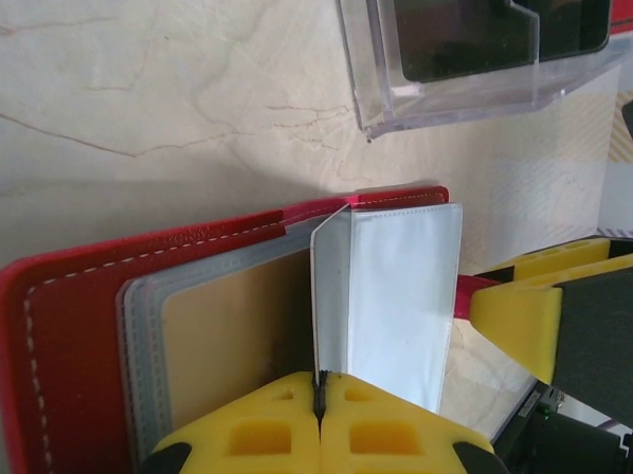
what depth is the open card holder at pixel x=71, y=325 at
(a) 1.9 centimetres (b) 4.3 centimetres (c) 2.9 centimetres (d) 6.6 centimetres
d
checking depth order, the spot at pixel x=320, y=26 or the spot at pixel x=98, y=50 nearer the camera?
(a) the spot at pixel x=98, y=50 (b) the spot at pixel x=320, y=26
a
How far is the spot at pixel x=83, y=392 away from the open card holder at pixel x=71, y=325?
1.2 centimetres
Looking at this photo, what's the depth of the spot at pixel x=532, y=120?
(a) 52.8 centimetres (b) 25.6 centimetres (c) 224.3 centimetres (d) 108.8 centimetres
b
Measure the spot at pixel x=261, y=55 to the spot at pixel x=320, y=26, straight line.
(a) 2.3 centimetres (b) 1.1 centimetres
a
